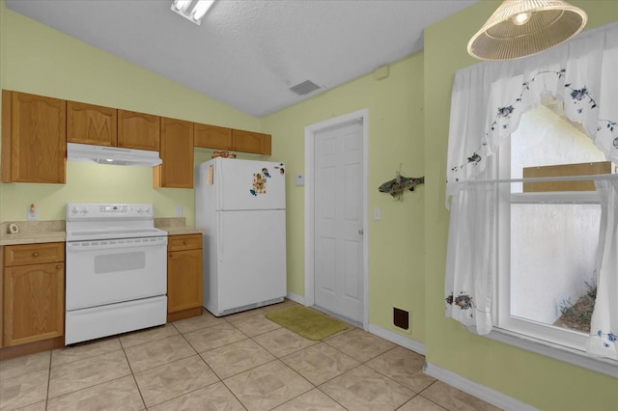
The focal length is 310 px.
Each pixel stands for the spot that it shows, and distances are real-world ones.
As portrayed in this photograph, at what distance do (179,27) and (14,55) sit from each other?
5.19 ft

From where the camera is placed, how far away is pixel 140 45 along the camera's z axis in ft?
10.0

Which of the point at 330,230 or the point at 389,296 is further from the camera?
the point at 330,230

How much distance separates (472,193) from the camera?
193 centimetres

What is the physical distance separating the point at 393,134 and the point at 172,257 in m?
2.51

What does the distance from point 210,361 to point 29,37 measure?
3384 millimetres

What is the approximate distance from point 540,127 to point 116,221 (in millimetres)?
3769

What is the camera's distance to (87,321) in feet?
8.80

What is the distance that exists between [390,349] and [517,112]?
2016mm

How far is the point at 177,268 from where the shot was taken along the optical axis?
10.6ft

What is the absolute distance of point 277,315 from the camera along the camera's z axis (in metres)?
3.39

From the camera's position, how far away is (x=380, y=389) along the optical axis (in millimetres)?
2059

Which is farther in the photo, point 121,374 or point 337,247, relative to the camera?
point 337,247

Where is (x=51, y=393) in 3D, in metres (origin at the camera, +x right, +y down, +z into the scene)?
(-1.67, 1.22, 2.00)

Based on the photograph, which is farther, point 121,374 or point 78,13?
point 78,13

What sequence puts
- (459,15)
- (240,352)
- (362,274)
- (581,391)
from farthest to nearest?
(362,274)
(240,352)
(459,15)
(581,391)

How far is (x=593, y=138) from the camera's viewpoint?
148 centimetres

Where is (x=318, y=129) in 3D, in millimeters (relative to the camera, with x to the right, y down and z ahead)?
(105, -871, 3543)

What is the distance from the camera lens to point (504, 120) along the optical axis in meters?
1.79

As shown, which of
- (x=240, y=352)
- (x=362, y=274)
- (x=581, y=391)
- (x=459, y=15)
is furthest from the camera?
(x=362, y=274)

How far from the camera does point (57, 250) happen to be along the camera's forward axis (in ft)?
8.52

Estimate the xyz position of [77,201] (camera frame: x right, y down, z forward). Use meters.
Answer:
(-2.36, -0.04, 3.14)

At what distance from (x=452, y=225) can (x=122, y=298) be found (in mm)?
2884
